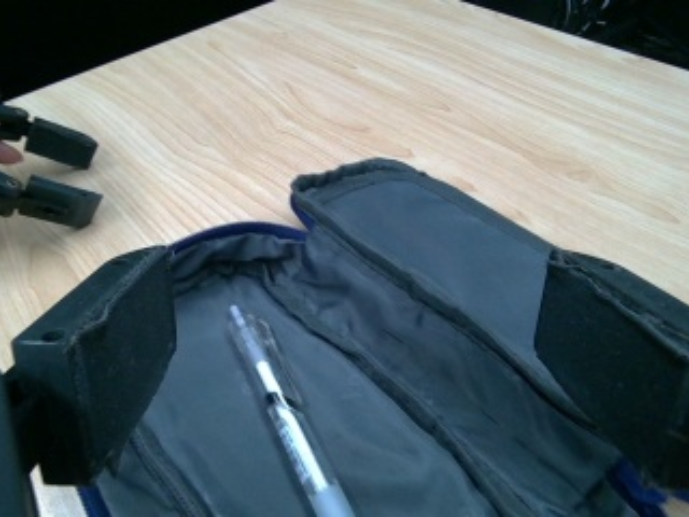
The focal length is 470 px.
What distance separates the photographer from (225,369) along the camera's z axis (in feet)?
0.667

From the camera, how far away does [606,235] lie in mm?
266

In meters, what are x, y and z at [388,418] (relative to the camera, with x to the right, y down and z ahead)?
(0.017, 0.064, 0.186)

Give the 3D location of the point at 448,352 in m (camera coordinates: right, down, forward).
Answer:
(0.041, 0.037, 0.186)

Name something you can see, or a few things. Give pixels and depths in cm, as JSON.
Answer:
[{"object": "pen", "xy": [289, 425], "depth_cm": 18.1}]

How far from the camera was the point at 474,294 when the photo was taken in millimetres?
200

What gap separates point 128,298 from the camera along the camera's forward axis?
0.077 meters

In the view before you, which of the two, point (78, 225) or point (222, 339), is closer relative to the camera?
point (222, 339)

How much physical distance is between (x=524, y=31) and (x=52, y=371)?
48.8cm

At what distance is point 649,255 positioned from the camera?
10.08 inches

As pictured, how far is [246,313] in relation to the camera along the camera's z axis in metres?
0.224

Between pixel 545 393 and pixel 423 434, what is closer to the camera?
pixel 545 393

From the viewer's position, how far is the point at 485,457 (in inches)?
7.00

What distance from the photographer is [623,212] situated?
0.279m

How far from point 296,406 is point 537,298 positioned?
112 mm

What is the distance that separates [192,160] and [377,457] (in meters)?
0.234

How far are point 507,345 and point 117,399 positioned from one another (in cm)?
14.0

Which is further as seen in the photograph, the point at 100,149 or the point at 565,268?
the point at 100,149
